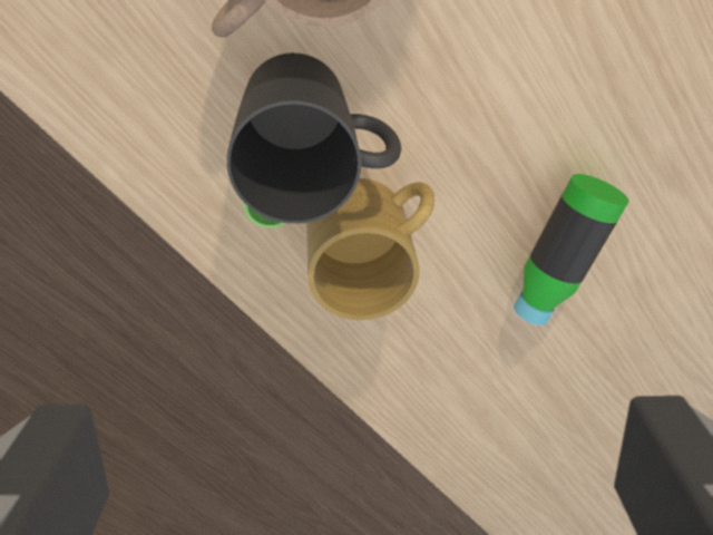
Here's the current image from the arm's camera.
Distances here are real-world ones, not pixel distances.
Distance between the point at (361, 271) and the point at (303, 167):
10.7 cm
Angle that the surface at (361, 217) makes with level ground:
90 degrees
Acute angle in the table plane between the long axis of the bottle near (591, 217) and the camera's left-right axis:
73 degrees
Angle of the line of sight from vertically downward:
34 degrees
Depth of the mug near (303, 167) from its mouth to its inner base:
9.5 cm
